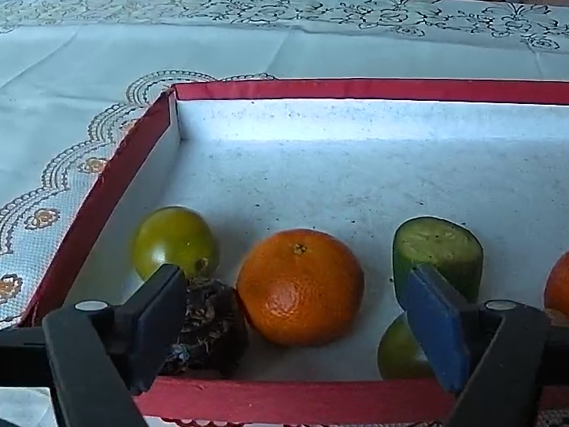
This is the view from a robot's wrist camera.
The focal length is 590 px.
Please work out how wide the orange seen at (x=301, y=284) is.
Probably around 4.2 centimetres.
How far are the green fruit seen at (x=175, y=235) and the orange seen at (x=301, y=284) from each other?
~5.5 centimetres
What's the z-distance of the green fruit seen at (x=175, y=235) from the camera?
The depth is 21.3 centimetres.
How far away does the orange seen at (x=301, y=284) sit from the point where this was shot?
I'd say 18.6 centimetres.
